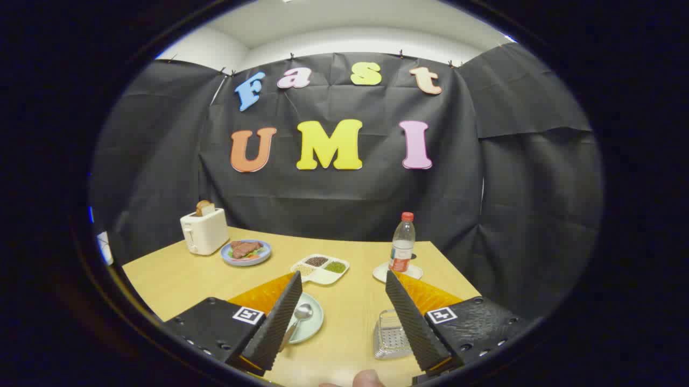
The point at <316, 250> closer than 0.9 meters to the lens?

Yes.

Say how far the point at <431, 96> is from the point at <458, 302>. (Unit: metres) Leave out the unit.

1.170

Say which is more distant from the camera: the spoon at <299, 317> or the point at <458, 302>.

spoon at <299, 317>

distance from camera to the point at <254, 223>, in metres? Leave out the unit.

0.884

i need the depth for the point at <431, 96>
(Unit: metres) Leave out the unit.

0.806

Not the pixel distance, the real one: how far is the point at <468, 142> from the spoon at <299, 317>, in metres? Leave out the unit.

1.140

